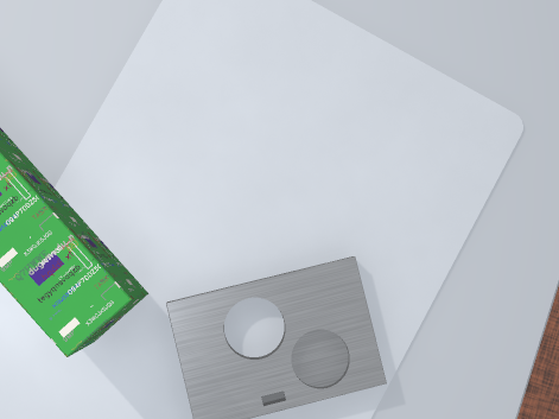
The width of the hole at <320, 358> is 4.0 centimeters.
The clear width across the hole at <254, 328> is 4.2 centimeters.
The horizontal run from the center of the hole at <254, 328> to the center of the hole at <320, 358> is 4.9 centimeters.
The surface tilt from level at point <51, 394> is 0°.
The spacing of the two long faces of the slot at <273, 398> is 0.7 centimeters.
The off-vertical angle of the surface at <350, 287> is 90°.
